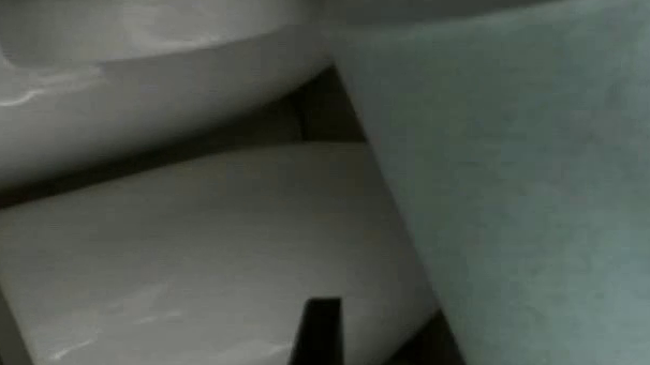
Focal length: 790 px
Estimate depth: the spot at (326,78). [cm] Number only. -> 32.5
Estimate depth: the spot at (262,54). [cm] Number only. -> 26.6
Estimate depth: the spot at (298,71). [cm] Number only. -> 29.3
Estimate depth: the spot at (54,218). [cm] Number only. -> 22.2
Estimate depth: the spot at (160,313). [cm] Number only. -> 21.7
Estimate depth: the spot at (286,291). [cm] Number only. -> 23.6
